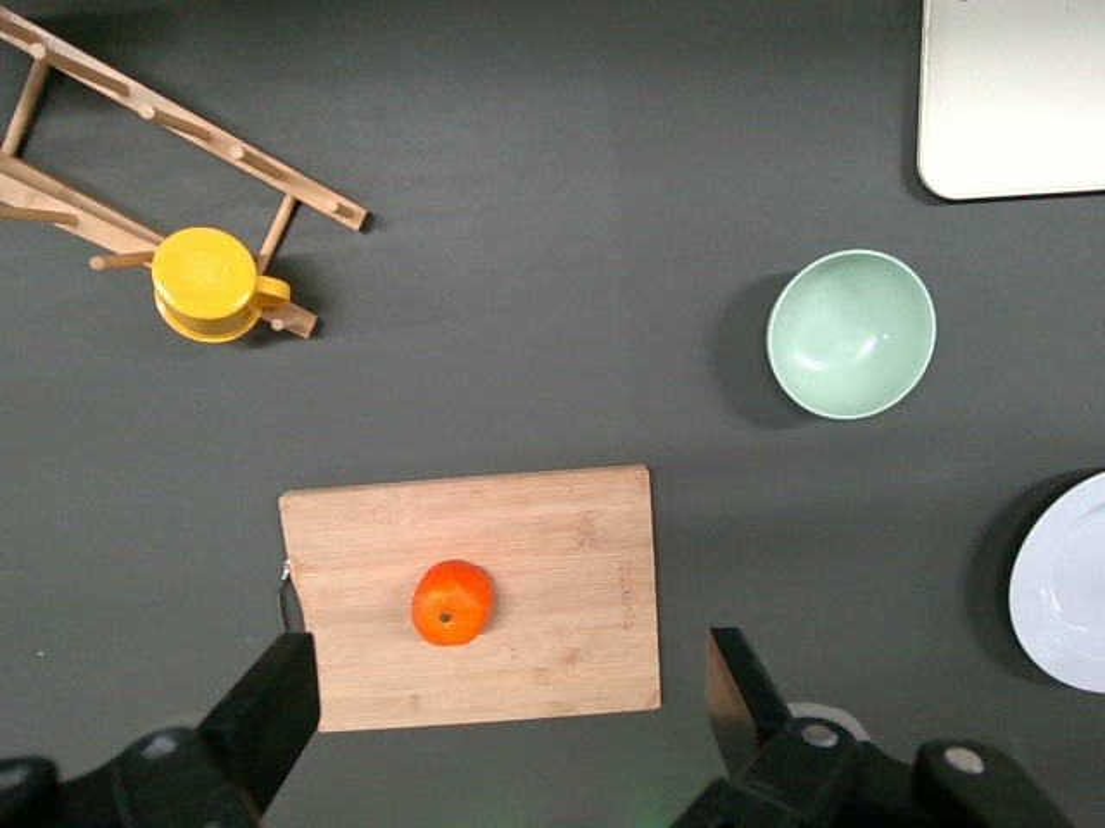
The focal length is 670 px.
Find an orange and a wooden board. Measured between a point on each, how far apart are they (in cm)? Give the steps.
Orange: at (454, 595), depth ~ 56.0 cm
Wooden board: at (561, 539), depth ~ 60.2 cm
Offset across the image ~ 9.9 cm
Depth offset = 60.2 - 56.0 = 4.2 cm
Total distance = sqrt(offset across the image**2 + depth offset**2) = sqrt(9.9**2 + 4.2**2) = 10.8 cm
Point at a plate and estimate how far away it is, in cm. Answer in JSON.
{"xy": [1057, 585], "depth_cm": 61.3}
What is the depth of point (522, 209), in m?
0.56
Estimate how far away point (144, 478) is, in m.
0.60
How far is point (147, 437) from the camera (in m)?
0.60
